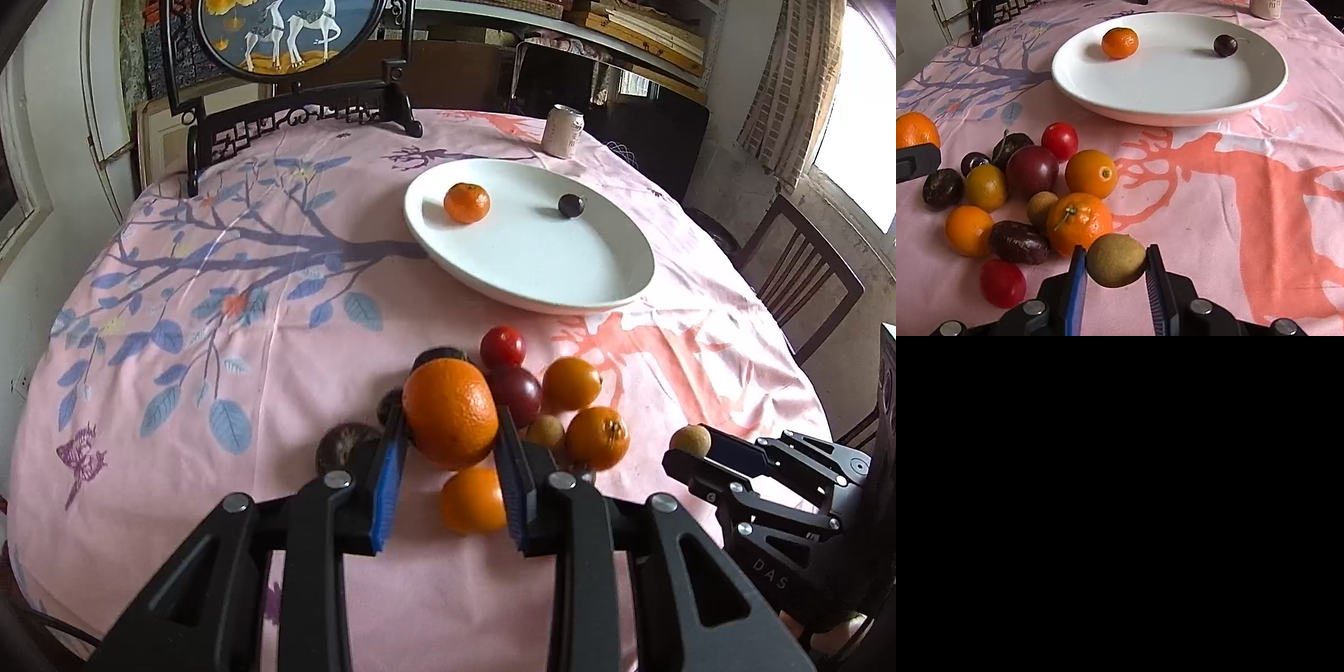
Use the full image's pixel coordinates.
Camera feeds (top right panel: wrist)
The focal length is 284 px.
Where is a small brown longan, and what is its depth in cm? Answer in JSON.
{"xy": [1115, 260], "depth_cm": 10.8}
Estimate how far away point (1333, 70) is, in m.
0.279
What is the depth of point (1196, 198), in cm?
19.3
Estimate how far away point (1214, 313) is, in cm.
7.1
